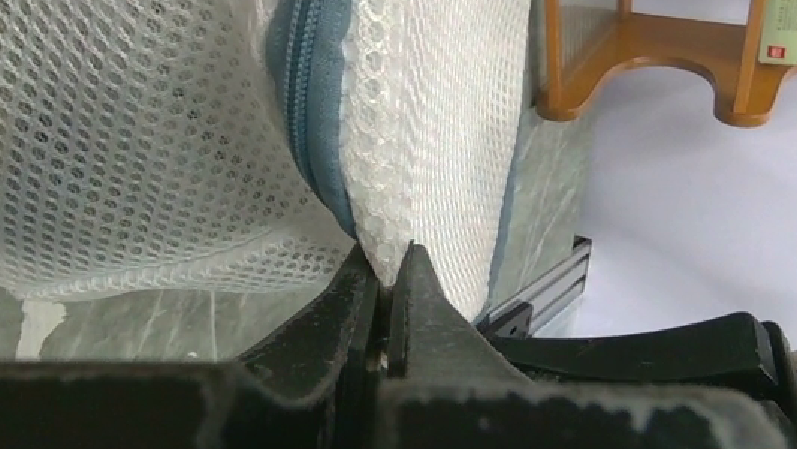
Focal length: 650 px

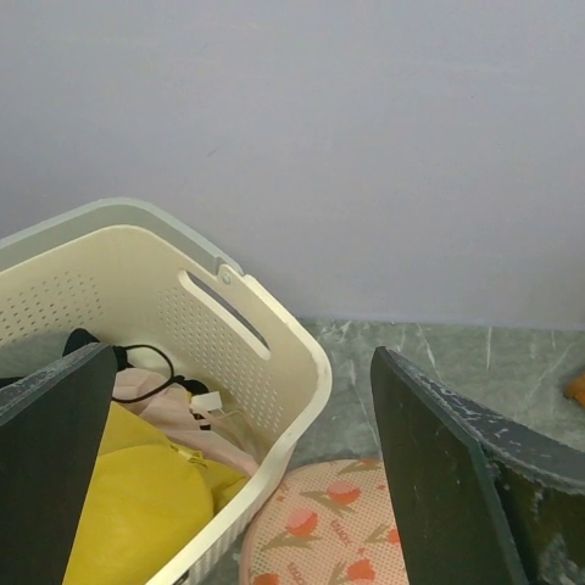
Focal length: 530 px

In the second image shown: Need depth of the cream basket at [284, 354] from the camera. 39.7 centimetres
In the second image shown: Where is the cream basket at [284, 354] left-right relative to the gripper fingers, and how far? right: 2.1 centimetres
